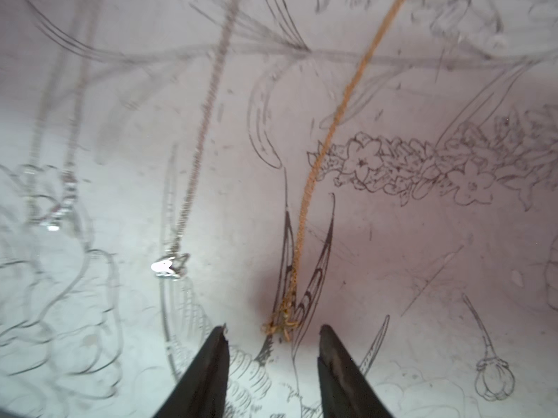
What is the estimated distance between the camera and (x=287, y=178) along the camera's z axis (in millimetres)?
114

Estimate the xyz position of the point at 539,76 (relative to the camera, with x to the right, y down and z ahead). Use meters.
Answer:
(0.116, -0.055, 0.109)

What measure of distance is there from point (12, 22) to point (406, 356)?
0.24 m

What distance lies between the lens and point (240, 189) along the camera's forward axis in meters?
0.12

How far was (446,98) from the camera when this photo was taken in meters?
0.11

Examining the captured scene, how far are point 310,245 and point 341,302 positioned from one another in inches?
1.22

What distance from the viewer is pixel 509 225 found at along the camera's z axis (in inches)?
4.56

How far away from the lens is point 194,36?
0.11m

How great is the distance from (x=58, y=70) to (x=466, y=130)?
0.20 metres

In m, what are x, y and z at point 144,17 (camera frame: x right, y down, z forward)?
(-0.063, -0.083, 0.107)

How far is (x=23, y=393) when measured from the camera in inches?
4.96

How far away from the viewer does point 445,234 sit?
0.382ft

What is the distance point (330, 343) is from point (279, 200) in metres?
0.06

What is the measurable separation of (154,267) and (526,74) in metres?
0.19

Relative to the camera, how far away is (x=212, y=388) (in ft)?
0.25

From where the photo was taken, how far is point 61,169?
11.4 cm

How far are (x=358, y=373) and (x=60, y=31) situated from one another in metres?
0.18

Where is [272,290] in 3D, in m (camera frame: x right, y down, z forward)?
(-0.003, 0.038, 0.119)
